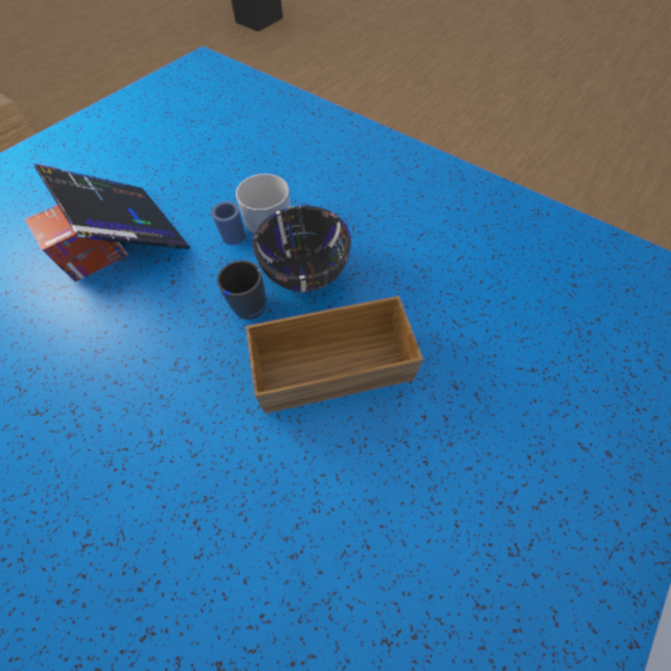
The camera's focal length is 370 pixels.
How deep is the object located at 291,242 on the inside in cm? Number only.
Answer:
5.9
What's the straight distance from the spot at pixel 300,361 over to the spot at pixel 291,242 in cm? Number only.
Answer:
17.9
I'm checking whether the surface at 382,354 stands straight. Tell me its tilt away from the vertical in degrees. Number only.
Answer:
90
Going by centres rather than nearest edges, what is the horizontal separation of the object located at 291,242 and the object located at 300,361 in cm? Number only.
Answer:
14.8
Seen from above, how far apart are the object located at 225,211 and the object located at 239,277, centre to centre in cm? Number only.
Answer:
12.9
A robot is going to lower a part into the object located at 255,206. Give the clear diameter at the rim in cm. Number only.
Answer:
7.0
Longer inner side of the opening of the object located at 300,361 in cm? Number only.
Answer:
17.0
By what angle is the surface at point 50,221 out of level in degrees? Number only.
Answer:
0
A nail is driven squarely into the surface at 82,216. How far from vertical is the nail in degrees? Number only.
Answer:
42
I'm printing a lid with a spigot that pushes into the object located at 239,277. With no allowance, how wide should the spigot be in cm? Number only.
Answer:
4.6
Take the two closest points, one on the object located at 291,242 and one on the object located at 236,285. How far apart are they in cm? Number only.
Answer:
0.5
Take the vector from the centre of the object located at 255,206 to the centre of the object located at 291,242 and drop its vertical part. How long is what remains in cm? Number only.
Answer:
11.8
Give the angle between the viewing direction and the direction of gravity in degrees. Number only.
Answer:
29
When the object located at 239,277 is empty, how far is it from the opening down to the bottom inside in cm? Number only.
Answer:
5.3
